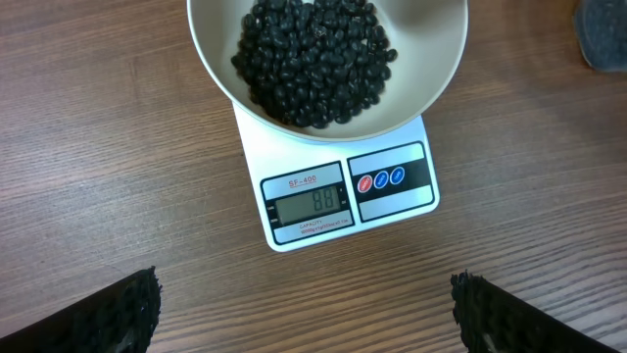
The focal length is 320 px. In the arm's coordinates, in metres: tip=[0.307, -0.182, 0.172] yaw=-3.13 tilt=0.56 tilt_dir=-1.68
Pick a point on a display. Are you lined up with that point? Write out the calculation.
Display: at (308, 205)
Going straight down, the gripper lands at: (297, 239)
Gap right in the picture ~ 0.008 m
Gap up in the picture ~ 0.027 m
Picture right, in the arm's axes = (cos(yaw), sin(yaw)) = (cos(-3.13), sin(-3.13)) = (-1.000, -0.012)
Picture up, in the arm's axes = (-sin(yaw), cos(yaw)) = (0.012, -1.000)
Move = gap right * picture right + gap up * picture up = 0.008 * (-1.000, -0.012) + 0.027 * (0.012, -1.000) = (-0.008, -0.027) m
Target = tip + move = (0.307, -0.182) + (-0.008, -0.027) = (0.299, -0.209) m
Length of the move = sqrt((-0.008)**2 + (-0.027)**2) = 0.028 m
Lined up (within 0.02 m)? 0.028 >= 0.02, so no
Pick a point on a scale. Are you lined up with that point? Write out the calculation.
Scale: at (338, 189)
Going straight down, the gripper lands at: (297, 239)
Gap right in the picture ~ 0.033 m
Gap up in the picture ~ 0.041 m
Picture right, in the arm's axes = (cos(yaw), sin(yaw)) = (cos(-3.13), sin(-3.13)) = (-1.000, -0.012)
Picture up, in the arm's axes = (-sin(yaw), cos(yaw)) = (0.012, -1.000)
Move = gap right * picture right + gap up * picture up = 0.033 * (-1.000, -0.012) + 0.041 * (0.012, -1.000) = (-0.033, -0.041) m
Target = tip + move = (0.307, -0.182) + (-0.033, -0.041) = (0.274, -0.223) m
Length of the move = sqrt((-0.033)**2 + (-0.041)**2) = 0.053 m
Lined up (within 0.02 m)? 0.053 >= 0.02, so no
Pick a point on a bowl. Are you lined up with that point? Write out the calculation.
Bowl: at (425, 24)
Going straight down, the gripper lands at: (297, 239)
Gap right in the picture ~ 0.089 m
Gap up in the picture ~ 0.157 m
Picture right, in the arm's axes = (cos(yaw), sin(yaw)) = (cos(-3.13), sin(-3.13)) = (-1.000, -0.012)
Picture up, in the arm's axes = (-sin(yaw), cos(yaw)) = (0.012, -1.000)
Move = gap right * picture right + gap up * picture up = 0.089 * (-1.000, -0.012) + 0.157 * (0.012, -1.000) = (-0.087, -0.158) m
Target = tip + move = (0.307, -0.182) + (-0.087, -0.158) = (0.220, -0.340) m
Length of the move = sqrt((-0.087)**2 + (-0.158)**2) = 0.180 m
Lined up (within 0.02 m)? 0.180 >= 0.02, so no
